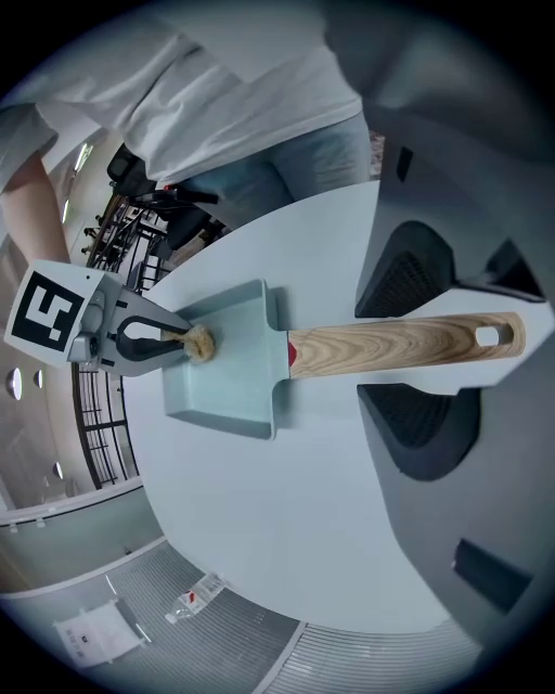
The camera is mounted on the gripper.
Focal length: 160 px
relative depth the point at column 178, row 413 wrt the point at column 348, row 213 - 80 mm.
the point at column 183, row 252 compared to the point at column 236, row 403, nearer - The point at column 236, row 403.
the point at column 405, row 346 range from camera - 84 mm.
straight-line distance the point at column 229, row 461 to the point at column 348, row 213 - 357 mm.
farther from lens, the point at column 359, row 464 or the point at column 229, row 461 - The point at column 229, row 461.
